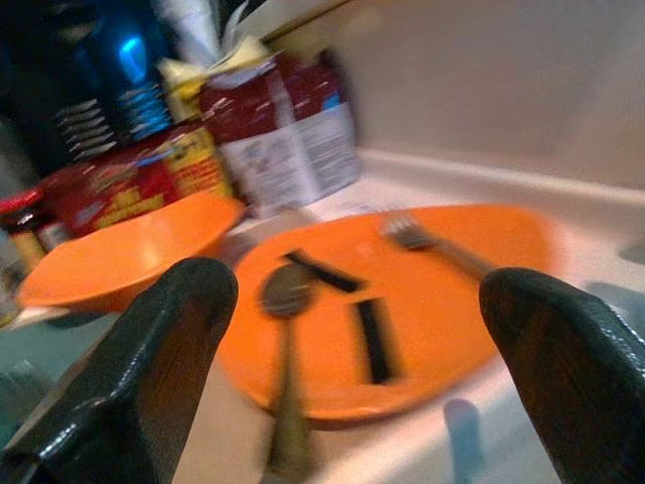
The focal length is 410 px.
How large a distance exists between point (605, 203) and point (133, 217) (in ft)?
1.414

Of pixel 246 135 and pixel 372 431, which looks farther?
pixel 246 135

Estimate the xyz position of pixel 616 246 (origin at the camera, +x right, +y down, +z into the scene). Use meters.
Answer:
(0.180, 0.002, 0.254)

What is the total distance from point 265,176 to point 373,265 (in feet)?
0.713

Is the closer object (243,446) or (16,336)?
(243,446)

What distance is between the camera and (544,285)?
78mm

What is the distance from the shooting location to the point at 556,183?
28.3 centimetres

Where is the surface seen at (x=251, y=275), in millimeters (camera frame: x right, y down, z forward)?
(-60, 26, 332)

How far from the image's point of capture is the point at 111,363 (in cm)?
6.0

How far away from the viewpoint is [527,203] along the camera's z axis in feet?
0.998

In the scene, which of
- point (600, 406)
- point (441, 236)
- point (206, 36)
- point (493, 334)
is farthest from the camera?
point (206, 36)

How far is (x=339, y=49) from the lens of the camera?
1.569 ft

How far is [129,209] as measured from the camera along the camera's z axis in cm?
44.7

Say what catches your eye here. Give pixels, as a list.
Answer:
- orange plate [403, 304]

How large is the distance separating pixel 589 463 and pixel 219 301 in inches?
2.94

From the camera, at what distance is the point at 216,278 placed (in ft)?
0.297

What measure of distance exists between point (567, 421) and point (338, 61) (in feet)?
1.605

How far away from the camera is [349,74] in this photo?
1.576 feet
